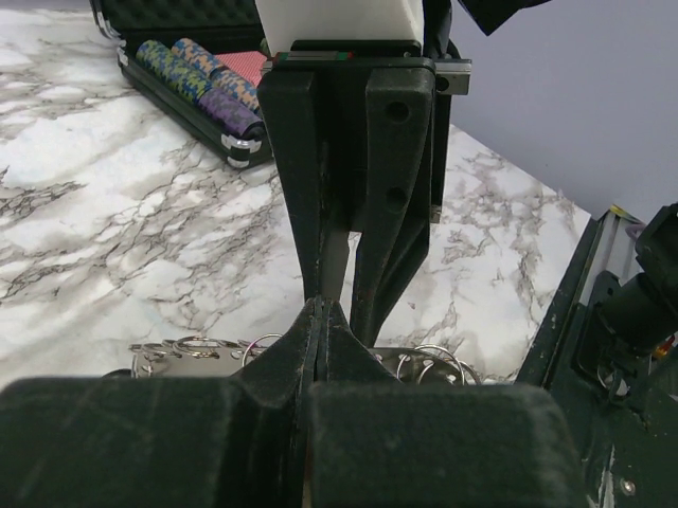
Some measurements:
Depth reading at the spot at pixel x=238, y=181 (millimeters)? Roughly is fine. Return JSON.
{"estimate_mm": 416}
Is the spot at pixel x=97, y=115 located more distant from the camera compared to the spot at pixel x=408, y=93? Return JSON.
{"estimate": true}
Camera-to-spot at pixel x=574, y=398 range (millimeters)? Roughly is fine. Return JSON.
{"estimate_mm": 365}
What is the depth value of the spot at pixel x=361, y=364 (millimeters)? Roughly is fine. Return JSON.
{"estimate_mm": 89}
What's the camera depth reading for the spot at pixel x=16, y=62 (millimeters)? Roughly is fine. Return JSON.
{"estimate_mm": 431}
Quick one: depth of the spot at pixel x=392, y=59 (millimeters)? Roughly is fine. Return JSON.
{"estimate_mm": 143}
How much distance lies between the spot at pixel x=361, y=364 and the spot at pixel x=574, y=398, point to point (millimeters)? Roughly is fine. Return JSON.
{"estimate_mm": 357}
